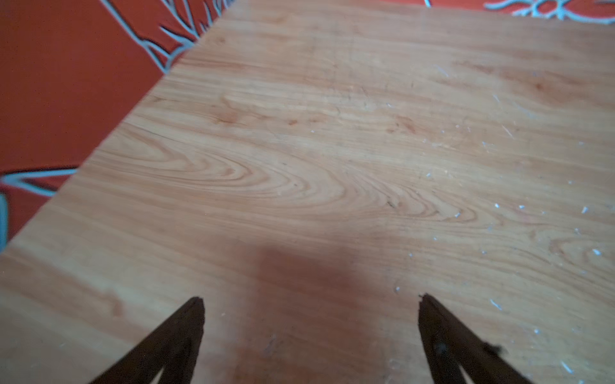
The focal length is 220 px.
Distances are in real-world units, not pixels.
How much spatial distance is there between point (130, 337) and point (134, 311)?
13mm

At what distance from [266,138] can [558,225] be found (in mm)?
236

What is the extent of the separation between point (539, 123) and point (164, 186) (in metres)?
0.346

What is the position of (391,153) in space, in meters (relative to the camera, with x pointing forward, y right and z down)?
(0.192, 0.072, -0.027)

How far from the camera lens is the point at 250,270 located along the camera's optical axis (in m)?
0.148

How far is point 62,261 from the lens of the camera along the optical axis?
157 mm

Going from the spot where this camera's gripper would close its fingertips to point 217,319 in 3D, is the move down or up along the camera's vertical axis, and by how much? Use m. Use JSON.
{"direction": "down", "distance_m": 0.028}

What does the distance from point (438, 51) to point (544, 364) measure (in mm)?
291

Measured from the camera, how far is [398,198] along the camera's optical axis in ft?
0.556

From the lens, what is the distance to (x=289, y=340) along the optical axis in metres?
0.128

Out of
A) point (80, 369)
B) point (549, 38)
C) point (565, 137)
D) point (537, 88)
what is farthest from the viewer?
point (549, 38)

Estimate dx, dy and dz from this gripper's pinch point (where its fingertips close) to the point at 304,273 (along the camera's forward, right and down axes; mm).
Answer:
(50, -5, 5)

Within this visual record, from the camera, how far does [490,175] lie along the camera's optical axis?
0.176 m

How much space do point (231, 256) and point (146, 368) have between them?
0.088 meters

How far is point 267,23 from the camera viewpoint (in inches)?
12.73

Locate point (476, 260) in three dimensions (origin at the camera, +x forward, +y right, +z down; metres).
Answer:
(0.145, 0.111, 0.047)

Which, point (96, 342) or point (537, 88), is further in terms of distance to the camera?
point (537, 88)

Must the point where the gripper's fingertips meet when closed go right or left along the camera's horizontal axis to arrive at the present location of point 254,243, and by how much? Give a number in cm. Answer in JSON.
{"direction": "left", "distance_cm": 4.1}

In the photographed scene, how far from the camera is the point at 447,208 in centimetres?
16.4

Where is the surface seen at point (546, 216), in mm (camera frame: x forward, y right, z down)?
(157, 173, 21)

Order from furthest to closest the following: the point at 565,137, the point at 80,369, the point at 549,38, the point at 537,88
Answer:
1. the point at 549,38
2. the point at 537,88
3. the point at 565,137
4. the point at 80,369

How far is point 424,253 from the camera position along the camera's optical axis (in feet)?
0.487

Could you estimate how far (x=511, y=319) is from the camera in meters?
0.128

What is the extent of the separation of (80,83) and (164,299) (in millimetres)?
219

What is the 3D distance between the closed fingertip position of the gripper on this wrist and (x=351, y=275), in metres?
0.055

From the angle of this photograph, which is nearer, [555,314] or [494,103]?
[555,314]

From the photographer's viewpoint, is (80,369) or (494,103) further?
(494,103)
